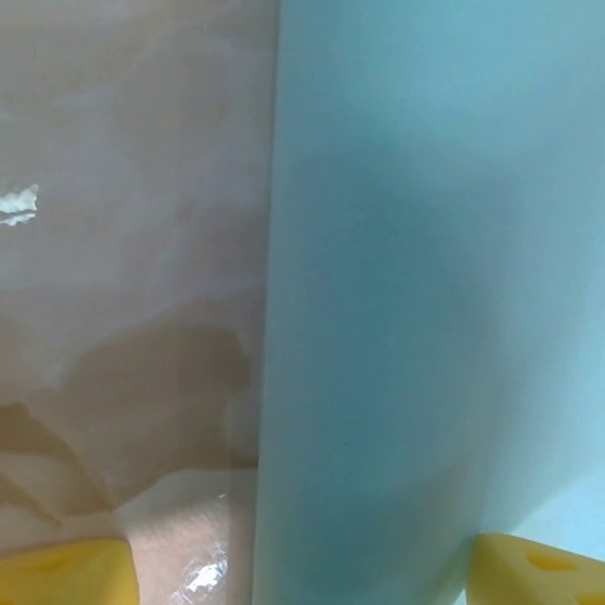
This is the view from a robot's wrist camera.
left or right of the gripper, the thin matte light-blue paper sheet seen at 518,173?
Relative to the gripper, the thin matte light-blue paper sheet seen at 518,173 is on the right.

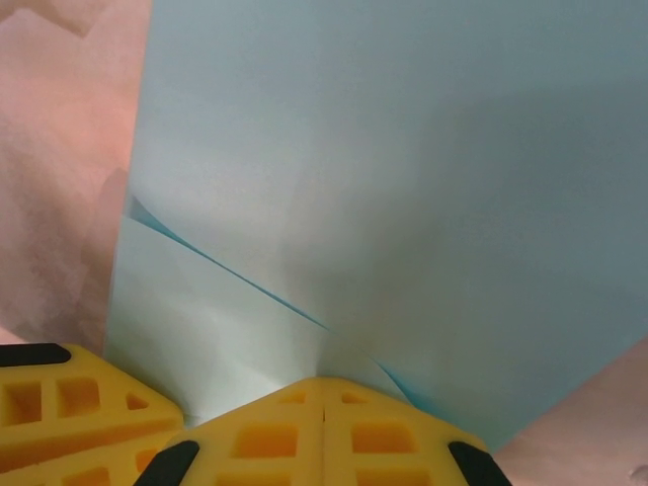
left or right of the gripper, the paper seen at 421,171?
Relative to the gripper, the paper seen at 421,171 is on the right.

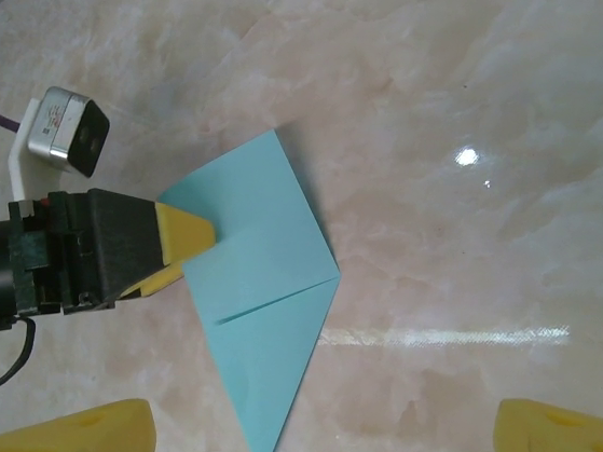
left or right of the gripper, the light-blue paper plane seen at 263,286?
Relative to the gripper, the light-blue paper plane seen at 263,286 is on the left.

